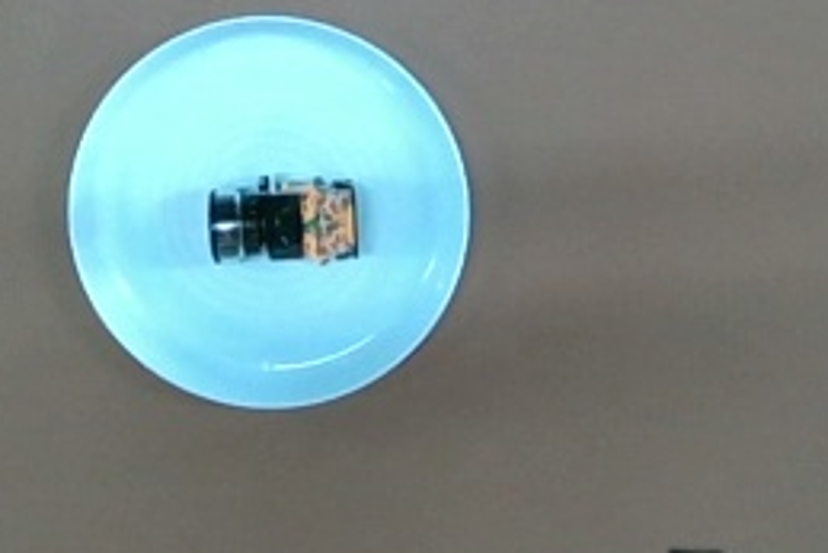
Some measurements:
range to the light blue plate (cm): 57.7
the light blue plate - width (cm): 18.5
